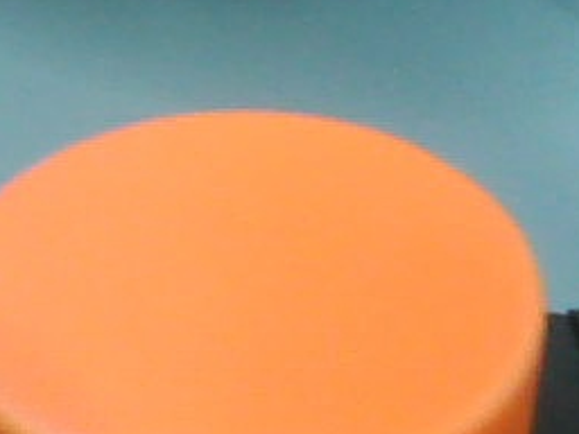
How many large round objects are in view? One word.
One
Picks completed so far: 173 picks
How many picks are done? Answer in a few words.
173 picks
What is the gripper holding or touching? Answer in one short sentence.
I can't tell, as no gripper fingers are clearly visible and any contact is out of view.
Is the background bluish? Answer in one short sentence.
Yes, the background is a bluish grey.
Which is closer to where the photo was taken from, the orange capacitor seen at [238, 358] or the spot at [408, 136]?
The orange capacitor seen at [238, 358]
